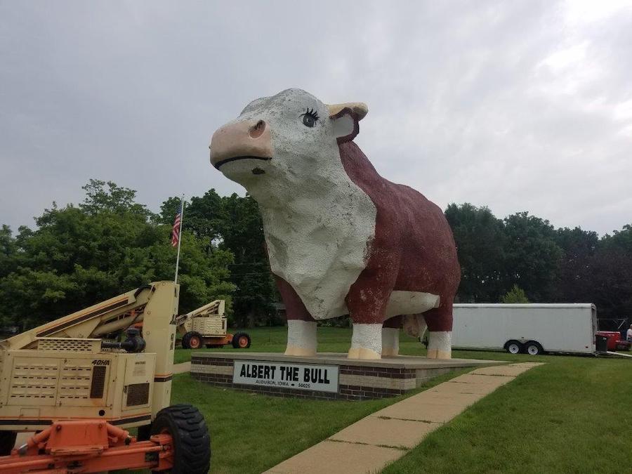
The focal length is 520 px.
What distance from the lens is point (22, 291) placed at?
20.4m

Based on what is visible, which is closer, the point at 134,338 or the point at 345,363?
the point at 134,338

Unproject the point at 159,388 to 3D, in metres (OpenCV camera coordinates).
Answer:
(-1.33, 1.29, 4.39)

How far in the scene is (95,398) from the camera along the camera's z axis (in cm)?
373

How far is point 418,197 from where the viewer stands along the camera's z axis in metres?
9.28

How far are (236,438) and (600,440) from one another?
3.29 m

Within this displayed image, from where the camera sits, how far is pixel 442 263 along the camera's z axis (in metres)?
8.97

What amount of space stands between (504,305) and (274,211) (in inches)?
546

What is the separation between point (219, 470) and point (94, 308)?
70.2 inches

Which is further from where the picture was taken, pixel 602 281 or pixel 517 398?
pixel 602 281

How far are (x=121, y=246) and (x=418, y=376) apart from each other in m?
19.7

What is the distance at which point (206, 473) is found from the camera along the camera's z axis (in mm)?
3520

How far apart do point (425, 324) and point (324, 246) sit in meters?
3.75

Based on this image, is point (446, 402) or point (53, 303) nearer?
point (446, 402)

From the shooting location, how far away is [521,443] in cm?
432

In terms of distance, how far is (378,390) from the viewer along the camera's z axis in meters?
6.61

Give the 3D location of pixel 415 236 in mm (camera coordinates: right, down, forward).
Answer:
(1589, -11, 8258)

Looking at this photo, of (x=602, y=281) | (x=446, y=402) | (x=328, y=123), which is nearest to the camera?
(x=446, y=402)

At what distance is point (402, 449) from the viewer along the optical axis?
4.30 m

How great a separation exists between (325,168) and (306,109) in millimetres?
825

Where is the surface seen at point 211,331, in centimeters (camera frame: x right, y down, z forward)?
(-382, 345, 1880)

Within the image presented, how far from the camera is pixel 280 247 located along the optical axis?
752 cm

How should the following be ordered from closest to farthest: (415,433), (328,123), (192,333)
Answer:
1. (415,433)
2. (328,123)
3. (192,333)
